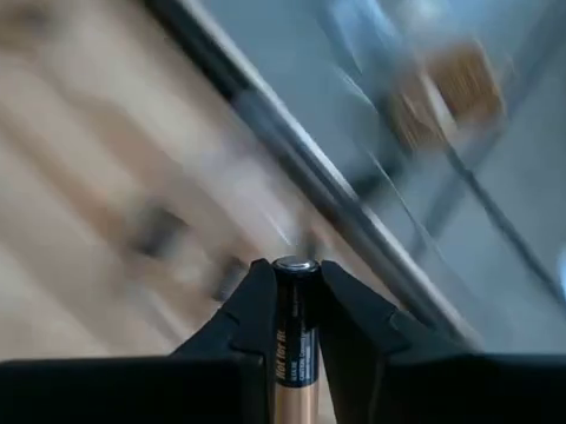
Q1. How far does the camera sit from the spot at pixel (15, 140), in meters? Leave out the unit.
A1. 0.225

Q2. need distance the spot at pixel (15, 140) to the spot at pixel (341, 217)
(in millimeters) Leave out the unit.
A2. 241

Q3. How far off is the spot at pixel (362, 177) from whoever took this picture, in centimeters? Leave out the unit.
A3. 35.6

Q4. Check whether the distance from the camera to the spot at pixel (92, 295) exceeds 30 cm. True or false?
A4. False.

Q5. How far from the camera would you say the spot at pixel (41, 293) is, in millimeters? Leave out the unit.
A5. 219

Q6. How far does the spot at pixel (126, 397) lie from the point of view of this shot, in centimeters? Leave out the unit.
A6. 3.4

